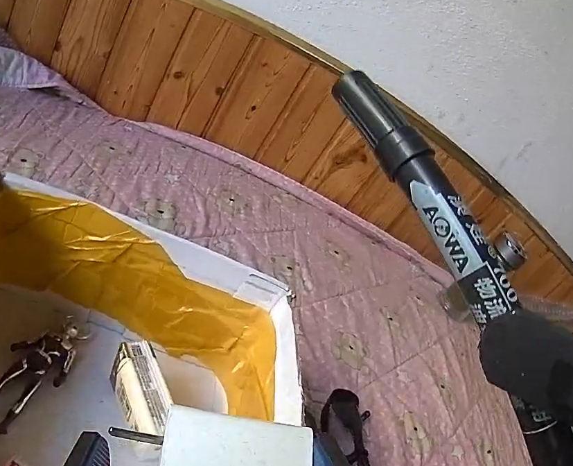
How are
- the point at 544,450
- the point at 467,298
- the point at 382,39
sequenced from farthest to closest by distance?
the point at 382,39 → the point at 467,298 → the point at 544,450

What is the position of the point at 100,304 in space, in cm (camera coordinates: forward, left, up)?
(31.4, 14.8, -5.4)

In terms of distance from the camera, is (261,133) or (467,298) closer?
(467,298)

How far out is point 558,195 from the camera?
0.737m

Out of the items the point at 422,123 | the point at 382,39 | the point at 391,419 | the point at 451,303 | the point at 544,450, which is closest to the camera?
the point at 544,450

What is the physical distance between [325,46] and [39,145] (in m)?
0.421

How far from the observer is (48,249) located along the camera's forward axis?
0.909 feet

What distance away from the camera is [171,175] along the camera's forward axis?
566 mm

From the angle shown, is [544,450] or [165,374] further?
[165,374]

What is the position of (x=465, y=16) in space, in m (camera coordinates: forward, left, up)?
(0.563, -0.288, 0.347)

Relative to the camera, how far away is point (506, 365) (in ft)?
0.279

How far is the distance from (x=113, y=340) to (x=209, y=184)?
321 millimetres

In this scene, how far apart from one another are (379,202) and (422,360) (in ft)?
0.958

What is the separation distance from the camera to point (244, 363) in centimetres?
32.4

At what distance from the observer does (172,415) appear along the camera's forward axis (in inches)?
3.92

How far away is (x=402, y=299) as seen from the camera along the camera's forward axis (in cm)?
67.1

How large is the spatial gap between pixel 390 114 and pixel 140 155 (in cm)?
50.8

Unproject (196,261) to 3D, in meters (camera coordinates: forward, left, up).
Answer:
(0.292, 0.062, -0.020)

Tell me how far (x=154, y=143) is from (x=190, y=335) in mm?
370

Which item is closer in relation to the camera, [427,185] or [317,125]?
[427,185]

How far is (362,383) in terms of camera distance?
0.465 m

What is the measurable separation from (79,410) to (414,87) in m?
0.633

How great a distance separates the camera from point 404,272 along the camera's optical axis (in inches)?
29.61
